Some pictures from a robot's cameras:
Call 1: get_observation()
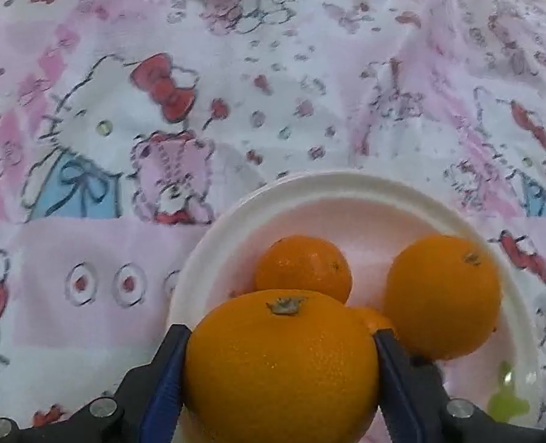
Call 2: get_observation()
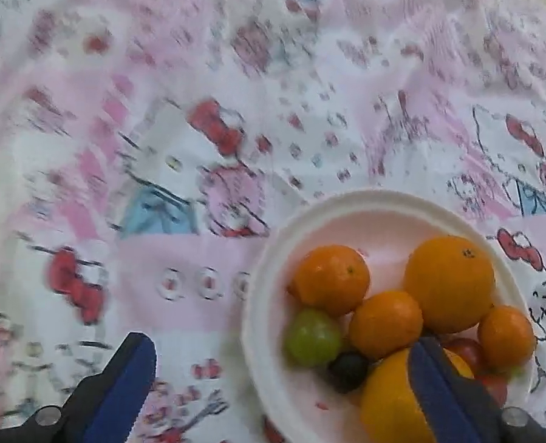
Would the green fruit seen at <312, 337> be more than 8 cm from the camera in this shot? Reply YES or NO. YES
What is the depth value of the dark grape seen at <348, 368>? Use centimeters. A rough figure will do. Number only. 19
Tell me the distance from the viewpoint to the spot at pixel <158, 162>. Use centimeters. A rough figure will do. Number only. 25
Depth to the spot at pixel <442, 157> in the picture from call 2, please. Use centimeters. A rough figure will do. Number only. 30
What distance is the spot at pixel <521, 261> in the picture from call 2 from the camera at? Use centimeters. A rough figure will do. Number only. 25
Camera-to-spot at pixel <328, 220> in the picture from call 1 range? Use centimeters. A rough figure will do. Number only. 20
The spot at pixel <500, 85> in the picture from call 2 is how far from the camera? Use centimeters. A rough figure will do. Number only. 37
